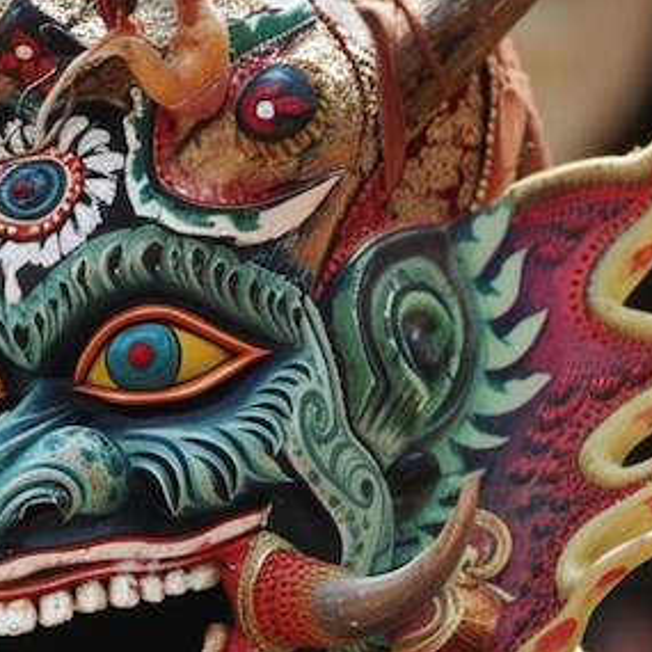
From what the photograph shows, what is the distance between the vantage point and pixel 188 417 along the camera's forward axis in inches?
218

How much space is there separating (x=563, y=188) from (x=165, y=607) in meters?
0.53

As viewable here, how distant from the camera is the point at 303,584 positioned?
17.9 ft

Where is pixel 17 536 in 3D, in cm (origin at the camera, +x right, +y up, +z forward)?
(-23, -16, 550)

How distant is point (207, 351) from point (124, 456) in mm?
119

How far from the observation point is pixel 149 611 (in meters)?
5.55

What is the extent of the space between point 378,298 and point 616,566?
0.92 ft

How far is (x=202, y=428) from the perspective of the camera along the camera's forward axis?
5.52 meters

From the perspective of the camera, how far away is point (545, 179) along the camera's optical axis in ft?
19.2

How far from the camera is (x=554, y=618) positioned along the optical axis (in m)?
5.66

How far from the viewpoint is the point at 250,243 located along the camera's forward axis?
5.60 metres

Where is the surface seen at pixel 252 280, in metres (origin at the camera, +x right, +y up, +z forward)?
(-0.06, 0.04, 5.59)

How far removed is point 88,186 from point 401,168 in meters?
0.28

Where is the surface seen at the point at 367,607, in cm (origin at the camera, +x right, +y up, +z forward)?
(3, -21, 539)

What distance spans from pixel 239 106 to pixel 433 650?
1.46 ft

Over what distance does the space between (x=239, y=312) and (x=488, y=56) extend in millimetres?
408

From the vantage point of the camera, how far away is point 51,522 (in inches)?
216

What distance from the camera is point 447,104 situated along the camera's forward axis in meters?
5.84
